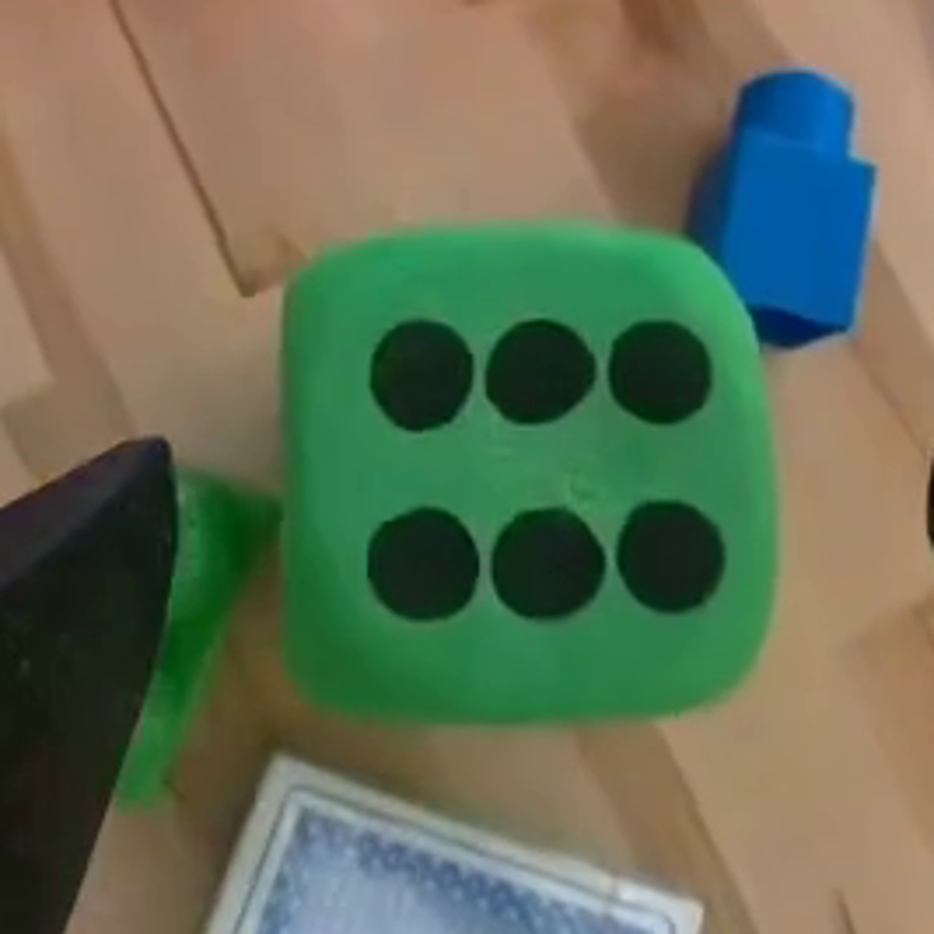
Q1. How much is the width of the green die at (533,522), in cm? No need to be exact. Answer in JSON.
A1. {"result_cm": 8}

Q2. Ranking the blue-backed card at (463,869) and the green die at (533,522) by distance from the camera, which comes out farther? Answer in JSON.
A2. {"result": "blue-backed card"}

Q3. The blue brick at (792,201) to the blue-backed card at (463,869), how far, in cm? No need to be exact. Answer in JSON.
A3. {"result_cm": 15}

